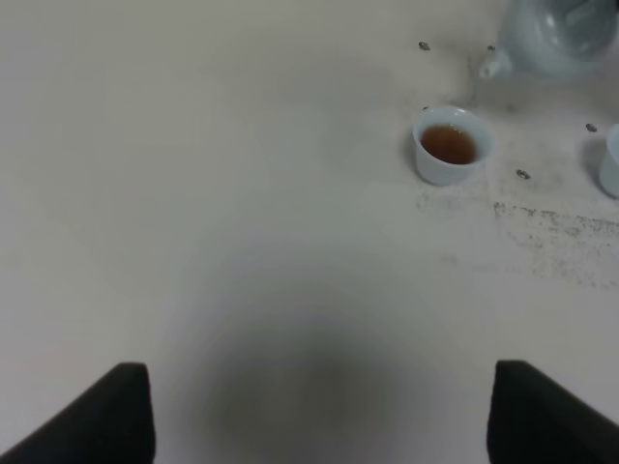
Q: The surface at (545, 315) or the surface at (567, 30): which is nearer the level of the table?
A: the surface at (545, 315)
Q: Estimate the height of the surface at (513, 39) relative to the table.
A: 9.4 centimeters
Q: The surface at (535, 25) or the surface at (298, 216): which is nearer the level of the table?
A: the surface at (298, 216)
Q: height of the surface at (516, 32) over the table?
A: 10.0 centimeters
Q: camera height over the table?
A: 33.4 centimeters
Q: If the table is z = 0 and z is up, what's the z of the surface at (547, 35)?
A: 10.7 centimeters
